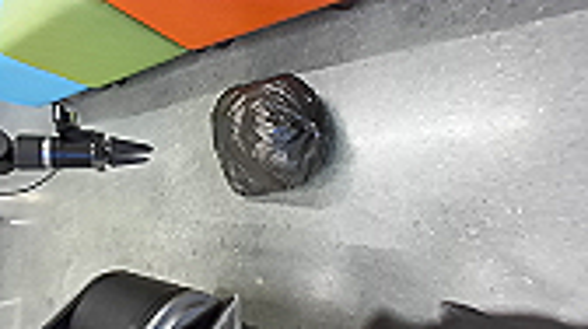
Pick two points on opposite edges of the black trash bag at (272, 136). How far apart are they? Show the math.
Actual size ≈ 24.8 cm
Edges: (258, 81), (285, 186)
Size in the image = √((285 - 258)² + (186 - 81)²) = 108 px
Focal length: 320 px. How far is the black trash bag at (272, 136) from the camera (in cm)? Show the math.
Distance = focal length · actual size / size in the image = 320 · 24.8 / 108 = 73.5 cm
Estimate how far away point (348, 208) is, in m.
0.764
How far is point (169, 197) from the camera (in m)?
1.109
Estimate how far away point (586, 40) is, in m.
0.592
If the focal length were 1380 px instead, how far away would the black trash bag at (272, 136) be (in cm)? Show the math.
Distance = focal length · actual size / size in the image = 1380 · 24.8 / 108 = 316.9 cm
